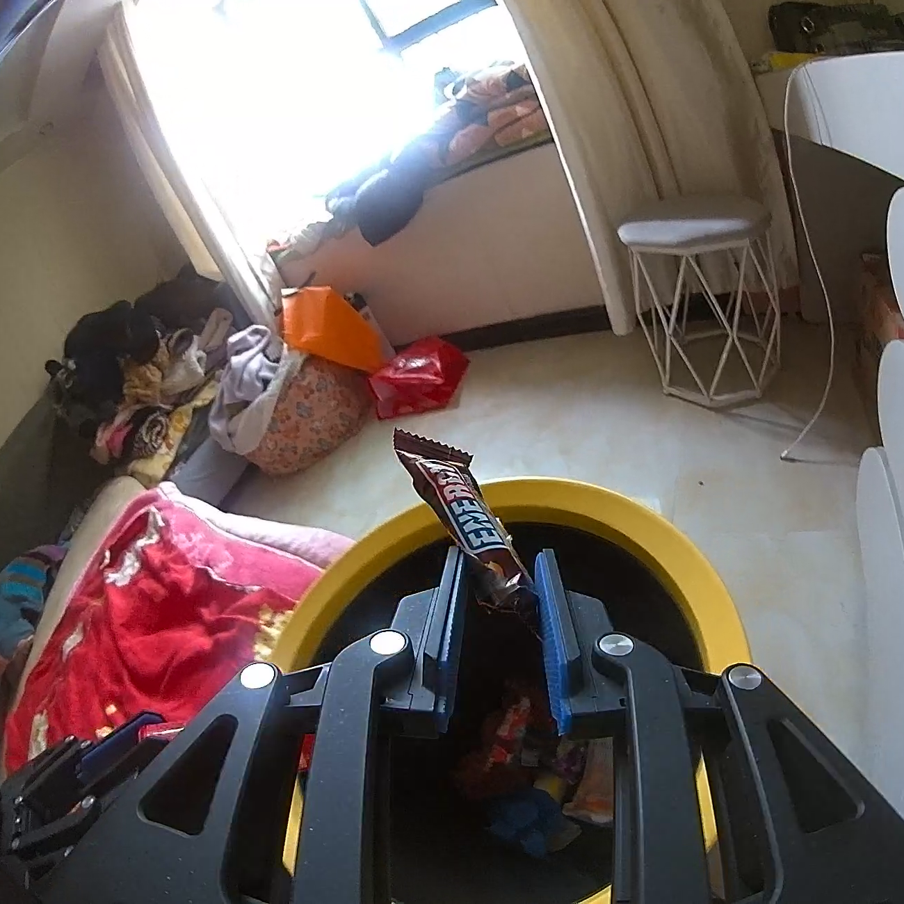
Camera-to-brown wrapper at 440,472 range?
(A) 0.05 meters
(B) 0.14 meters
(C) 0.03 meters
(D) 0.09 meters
(B)
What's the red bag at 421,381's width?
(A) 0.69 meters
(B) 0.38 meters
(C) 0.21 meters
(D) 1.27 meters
(B)
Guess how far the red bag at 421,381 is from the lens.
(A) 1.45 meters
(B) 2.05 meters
(A)
